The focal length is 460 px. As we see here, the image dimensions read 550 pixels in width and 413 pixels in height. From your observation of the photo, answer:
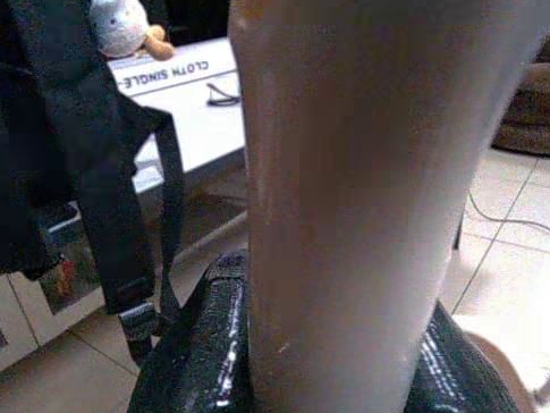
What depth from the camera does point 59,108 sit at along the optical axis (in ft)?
0.88

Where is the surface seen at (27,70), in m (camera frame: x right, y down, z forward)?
(-0.144, -0.079, 0.269)

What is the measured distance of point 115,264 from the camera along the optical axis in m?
0.30

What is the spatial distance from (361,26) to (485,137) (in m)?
0.02

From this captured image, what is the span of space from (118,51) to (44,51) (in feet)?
0.66

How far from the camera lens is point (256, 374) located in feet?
0.20

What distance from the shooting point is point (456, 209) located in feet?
0.20

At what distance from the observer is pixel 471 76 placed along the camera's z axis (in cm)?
5.4

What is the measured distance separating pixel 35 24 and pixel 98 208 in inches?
4.26

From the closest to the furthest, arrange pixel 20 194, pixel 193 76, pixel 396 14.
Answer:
pixel 396 14 → pixel 20 194 → pixel 193 76

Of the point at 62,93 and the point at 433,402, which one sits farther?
the point at 62,93

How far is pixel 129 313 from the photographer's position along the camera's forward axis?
313mm

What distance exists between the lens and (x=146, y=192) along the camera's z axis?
413mm

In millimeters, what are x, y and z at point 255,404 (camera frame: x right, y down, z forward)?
(-3, 26, 60)

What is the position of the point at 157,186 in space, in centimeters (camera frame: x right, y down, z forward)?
(-10.8, -1.8, 42.0)

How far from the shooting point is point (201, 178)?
462mm

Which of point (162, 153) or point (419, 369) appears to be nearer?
point (419, 369)

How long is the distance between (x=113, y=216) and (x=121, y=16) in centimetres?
22.3

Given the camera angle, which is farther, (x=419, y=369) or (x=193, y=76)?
(x=193, y=76)

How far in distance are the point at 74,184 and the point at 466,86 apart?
0.25 metres

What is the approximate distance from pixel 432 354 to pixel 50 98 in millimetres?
267

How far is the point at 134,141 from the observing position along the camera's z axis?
426 mm

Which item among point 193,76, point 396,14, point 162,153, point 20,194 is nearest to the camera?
point 396,14
